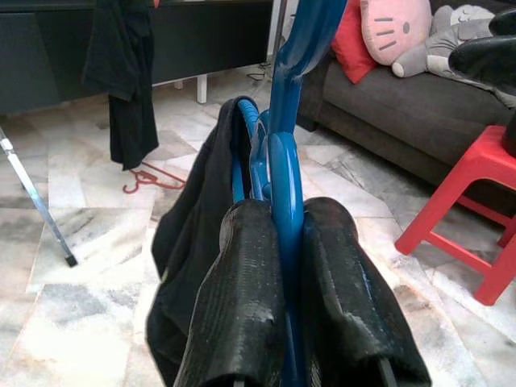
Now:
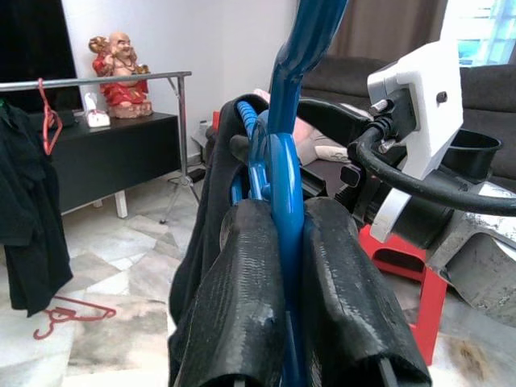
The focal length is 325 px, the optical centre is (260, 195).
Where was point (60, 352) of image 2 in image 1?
[144, 208]
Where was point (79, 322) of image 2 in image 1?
[159, 187]
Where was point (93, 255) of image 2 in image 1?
[172, 133]
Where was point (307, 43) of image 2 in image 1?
on the gripper
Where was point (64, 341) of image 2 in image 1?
[147, 199]
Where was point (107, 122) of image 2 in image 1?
out of view
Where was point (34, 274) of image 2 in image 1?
[129, 133]
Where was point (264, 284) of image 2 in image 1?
on the gripper
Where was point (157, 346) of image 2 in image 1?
hidden
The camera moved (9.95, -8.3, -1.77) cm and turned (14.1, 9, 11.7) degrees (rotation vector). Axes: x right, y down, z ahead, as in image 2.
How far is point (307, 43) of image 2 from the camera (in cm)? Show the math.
Same point in image 1: it moves with the camera, so can't triangulate
Depth ≈ 7.4 cm
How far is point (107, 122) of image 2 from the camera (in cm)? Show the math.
Same point in image 1: out of view, so can't triangulate
Depth ≈ 147.5 cm
